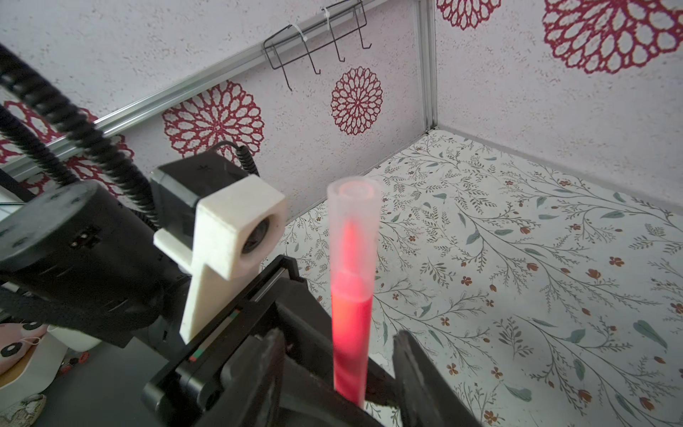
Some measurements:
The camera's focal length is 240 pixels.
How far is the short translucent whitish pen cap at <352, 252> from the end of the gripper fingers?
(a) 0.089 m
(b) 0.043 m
b
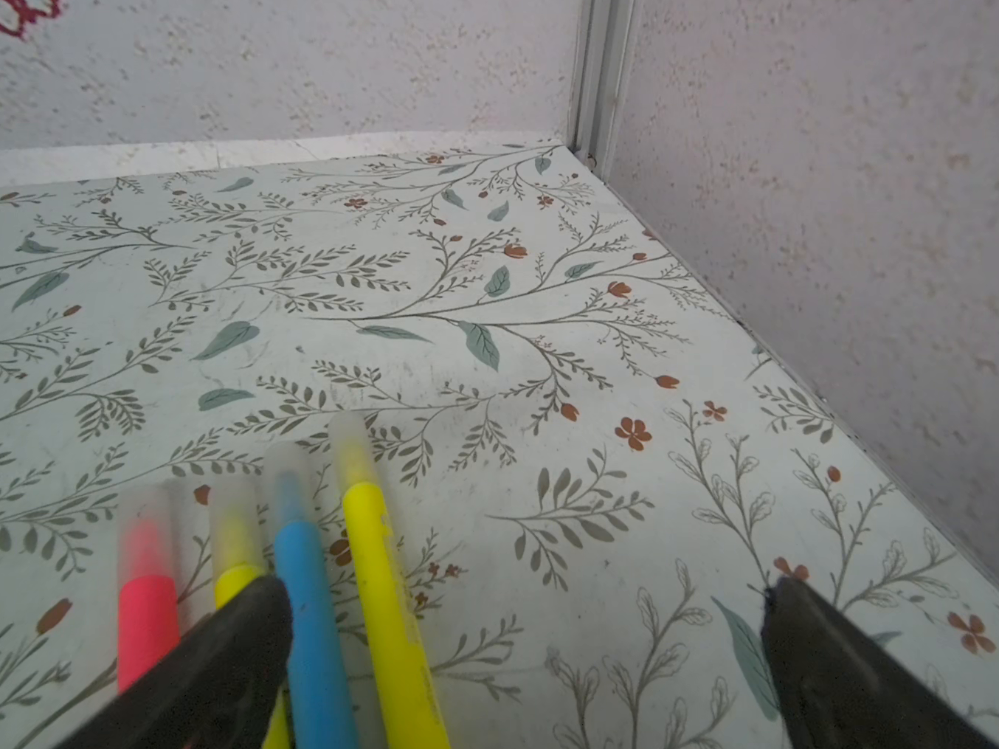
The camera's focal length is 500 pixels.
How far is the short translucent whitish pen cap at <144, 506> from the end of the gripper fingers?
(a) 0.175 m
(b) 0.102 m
a
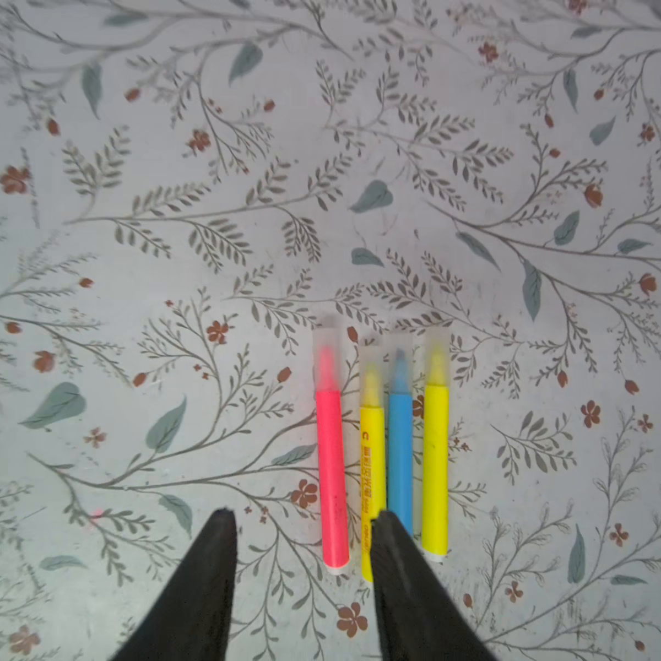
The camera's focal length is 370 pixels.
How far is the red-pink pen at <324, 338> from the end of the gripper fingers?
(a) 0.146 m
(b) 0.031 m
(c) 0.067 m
a
